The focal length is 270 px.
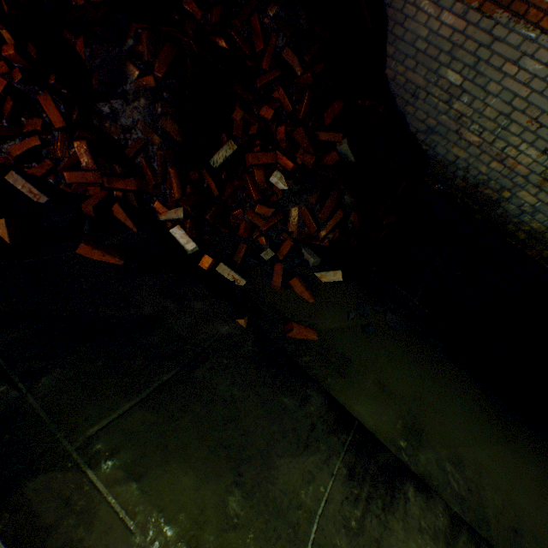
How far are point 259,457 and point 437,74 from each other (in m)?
4.27

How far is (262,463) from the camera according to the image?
5.65ft

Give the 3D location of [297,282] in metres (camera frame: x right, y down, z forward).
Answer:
(0.24, 0.08, 2.83)

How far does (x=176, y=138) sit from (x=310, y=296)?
1.99 m

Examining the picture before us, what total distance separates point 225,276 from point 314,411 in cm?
140

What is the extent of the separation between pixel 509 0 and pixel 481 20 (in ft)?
0.71

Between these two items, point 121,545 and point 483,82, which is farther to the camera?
point 483,82

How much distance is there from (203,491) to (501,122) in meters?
4.39

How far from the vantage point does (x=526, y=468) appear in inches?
101

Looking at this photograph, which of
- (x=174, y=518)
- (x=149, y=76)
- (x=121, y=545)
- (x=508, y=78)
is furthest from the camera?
(x=508, y=78)

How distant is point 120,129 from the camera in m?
2.55

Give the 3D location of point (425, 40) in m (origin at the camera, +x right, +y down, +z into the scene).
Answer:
(1.71, -2.64, 3.10)

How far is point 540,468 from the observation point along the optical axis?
261cm

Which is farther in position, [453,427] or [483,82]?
[483,82]

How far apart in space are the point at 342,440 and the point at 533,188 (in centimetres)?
356

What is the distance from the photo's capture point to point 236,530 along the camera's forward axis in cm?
139

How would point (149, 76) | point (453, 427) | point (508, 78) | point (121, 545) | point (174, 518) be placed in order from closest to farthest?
1. point (121, 545)
2. point (174, 518)
3. point (149, 76)
4. point (453, 427)
5. point (508, 78)

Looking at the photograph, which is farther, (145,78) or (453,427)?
(453,427)

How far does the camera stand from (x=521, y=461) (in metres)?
2.58

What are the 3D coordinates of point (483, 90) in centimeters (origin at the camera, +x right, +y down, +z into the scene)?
(231, -203, 303)

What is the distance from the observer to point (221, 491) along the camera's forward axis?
1.49 m

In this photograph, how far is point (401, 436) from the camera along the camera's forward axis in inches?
92.4

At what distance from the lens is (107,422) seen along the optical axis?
1416 mm
